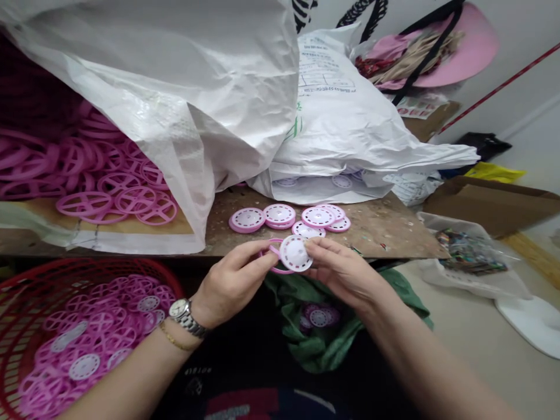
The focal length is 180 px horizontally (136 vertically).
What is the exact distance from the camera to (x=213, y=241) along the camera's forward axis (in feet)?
1.043

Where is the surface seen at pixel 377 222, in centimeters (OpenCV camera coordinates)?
(20.8, 3.5, 42.7)

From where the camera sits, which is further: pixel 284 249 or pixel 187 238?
pixel 187 238

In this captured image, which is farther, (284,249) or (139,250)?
(139,250)

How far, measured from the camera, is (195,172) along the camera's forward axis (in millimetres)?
189

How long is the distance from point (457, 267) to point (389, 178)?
1.007 meters

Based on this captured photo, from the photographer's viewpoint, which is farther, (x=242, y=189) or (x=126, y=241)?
(x=242, y=189)

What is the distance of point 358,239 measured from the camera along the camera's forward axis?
37.7 centimetres

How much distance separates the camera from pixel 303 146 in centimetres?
40.1

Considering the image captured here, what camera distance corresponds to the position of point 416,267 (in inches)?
51.65

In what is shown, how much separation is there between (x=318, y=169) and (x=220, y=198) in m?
0.232

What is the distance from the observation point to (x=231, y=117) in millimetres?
227

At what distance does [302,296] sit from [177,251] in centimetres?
37.4

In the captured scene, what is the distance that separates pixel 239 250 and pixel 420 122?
3.759ft

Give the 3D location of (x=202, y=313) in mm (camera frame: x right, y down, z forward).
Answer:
(-88, 156, 202)

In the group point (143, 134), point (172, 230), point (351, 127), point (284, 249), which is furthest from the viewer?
point (351, 127)

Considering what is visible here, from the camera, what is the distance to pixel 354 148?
0.382 meters

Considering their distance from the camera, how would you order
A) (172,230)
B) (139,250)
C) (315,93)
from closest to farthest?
(139,250), (172,230), (315,93)

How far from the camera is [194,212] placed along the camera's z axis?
0.701ft

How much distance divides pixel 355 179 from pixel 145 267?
2.505 ft

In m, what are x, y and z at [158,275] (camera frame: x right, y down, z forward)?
(-0.432, 0.307, 0.609)

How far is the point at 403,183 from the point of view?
110.6 cm

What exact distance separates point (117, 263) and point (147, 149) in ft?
2.284
